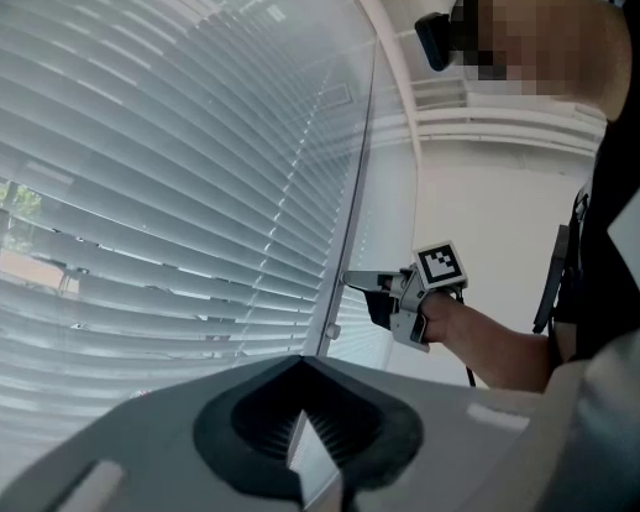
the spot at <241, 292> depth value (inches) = 8.3
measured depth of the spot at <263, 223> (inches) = 9.1
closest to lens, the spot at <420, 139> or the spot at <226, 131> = spot at <226, 131>
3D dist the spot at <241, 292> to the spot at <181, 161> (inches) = 6.2
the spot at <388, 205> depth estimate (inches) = 27.1
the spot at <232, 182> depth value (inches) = 7.3
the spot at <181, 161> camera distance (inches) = 5.4
